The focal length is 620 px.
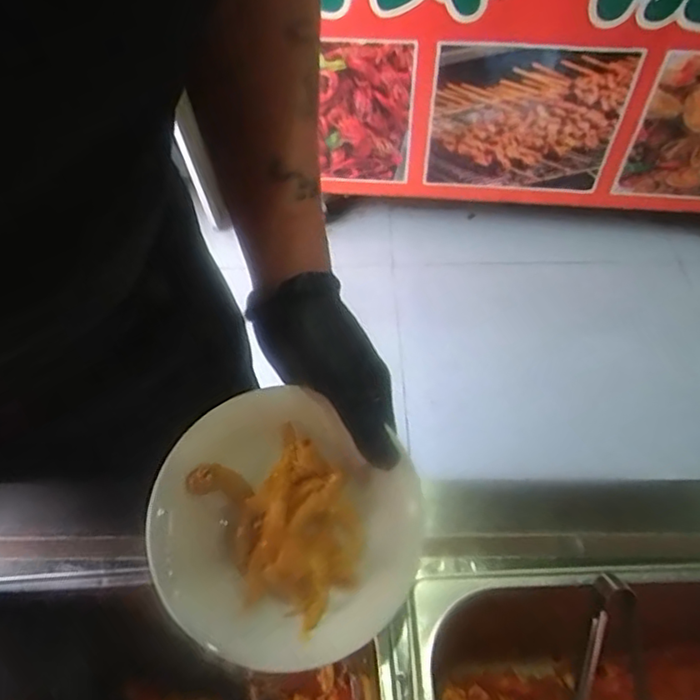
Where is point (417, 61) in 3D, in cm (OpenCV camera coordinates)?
(15.6, -67.0, 143.1)

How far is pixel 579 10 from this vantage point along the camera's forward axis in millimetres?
1301

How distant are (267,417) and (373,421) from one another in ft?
0.24

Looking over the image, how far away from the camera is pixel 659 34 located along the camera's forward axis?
1.36 metres

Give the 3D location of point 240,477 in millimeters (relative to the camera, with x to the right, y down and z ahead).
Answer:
(-75, 86, 419)

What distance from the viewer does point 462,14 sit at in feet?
4.34

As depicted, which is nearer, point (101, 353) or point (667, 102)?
point (101, 353)

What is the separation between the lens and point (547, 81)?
1447 mm

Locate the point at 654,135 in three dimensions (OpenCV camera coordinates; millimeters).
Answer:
(776, -547, 1571)

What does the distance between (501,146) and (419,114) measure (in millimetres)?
245

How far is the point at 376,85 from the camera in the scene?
4.881 feet

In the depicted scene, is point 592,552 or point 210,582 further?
point 592,552

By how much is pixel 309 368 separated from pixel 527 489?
21.7 centimetres

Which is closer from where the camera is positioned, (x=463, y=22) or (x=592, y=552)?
(x=592, y=552)

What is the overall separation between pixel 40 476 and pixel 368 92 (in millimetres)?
1289

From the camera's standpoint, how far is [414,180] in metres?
1.72

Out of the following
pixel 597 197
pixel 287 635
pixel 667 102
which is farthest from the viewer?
pixel 597 197

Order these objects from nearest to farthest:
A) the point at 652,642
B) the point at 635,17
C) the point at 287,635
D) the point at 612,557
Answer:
the point at 287,635 → the point at 612,557 → the point at 652,642 → the point at 635,17

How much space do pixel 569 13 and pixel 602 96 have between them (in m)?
0.23

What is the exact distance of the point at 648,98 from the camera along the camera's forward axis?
1480mm

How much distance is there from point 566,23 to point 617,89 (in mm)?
226

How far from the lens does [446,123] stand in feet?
5.23

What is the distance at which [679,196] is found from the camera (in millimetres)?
1656
